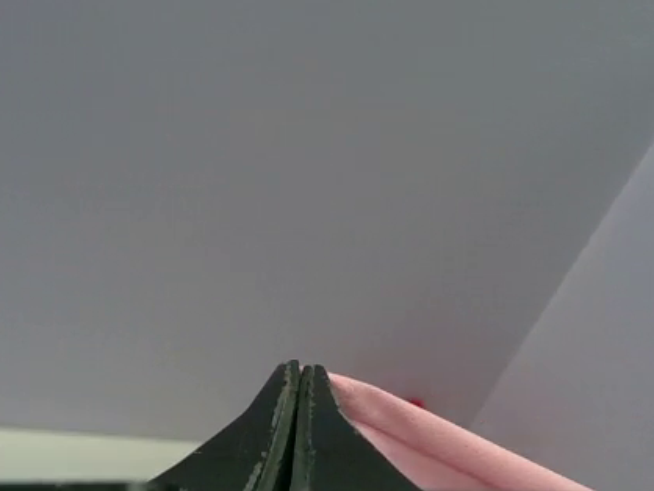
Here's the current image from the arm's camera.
**Question:** Camera-to-pixel (280,258) range?
**Answer:** 0.848 m

**Question:** which of pixel (612,449) and pixel (86,60) does the camera see from farther away
**Answer:** Pixel (612,449)

**Question:** Is pixel (573,427) less than 2 m from the camera? True or false?
**Answer:** True

